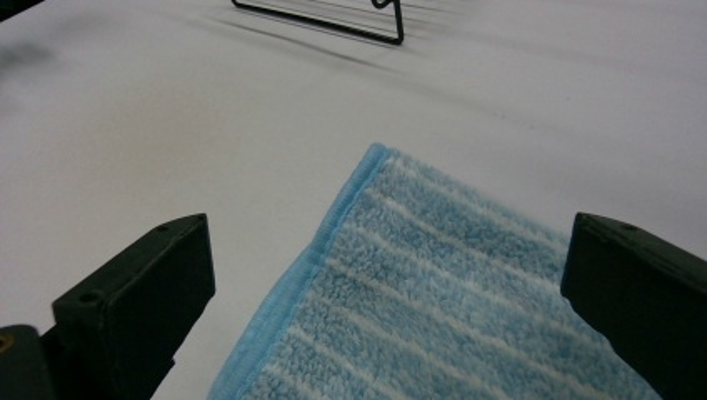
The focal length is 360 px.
Input: depth of the spot at pixel (257, 254)
Answer in a sentence.
Output: The spot at pixel (257, 254) sits about 17.2 cm away.
Input: How far away does the spot at pixel (512, 339) sit from the point where this was shot? Tell me briefly.
Output: 12.7 cm or so.
Input: Is the spot at pixel (479, 195) farther from the camera than the spot at pixel (474, 357), or is it the other way around? Answer in a sentence.
Output: The spot at pixel (479, 195) is deeper.
Input: Report the depth value at the spot at pixel (506, 59). Tell me briefly.
Output: Maybe 22.0 cm.
Input: Which sits further from the lens, the spot at pixel (677, 300) or the spot at pixel (416, 212)? Answer in a sentence.
Output: It's the spot at pixel (416, 212).
Input: Give an estimate of the distance between the spot at pixel (677, 300) and the spot at pixel (479, 195). Tell me briefly.
Output: 10.6 cm
